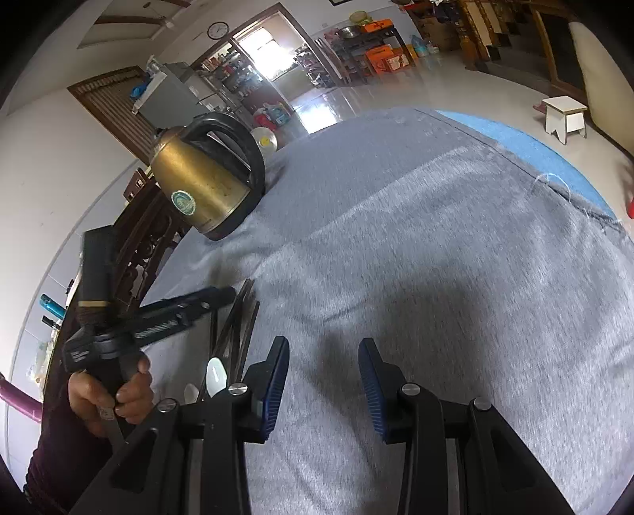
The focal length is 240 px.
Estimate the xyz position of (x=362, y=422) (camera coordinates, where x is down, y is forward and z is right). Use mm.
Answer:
(91, 136, 26)

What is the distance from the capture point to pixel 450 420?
6.7cm

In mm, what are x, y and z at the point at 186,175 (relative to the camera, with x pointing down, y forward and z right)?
(-162, 312, -208)

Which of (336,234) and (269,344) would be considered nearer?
(269,344)

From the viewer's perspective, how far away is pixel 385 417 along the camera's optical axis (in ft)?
0.24

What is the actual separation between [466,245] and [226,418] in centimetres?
18.0

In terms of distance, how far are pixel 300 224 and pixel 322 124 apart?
2.57 meters

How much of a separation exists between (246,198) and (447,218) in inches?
12.11

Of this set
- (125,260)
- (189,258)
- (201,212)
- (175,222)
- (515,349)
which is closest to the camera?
(515,349)

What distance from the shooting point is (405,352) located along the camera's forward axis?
0.15m

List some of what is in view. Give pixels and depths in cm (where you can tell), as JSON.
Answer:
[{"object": "white stool", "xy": [564, 116]}, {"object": "table", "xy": [370, 237], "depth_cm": 21.3}, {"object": "carved wooden chair", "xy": [150, 237], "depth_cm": 65.4}]

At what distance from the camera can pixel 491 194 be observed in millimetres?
163

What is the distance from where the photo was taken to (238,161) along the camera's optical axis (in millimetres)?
349

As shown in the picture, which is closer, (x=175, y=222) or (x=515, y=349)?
(x=515, y=349)

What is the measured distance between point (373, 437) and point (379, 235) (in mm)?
161

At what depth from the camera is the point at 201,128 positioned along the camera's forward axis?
281 millimetres

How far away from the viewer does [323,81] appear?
3.33 meters

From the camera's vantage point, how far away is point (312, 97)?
3.46 meters
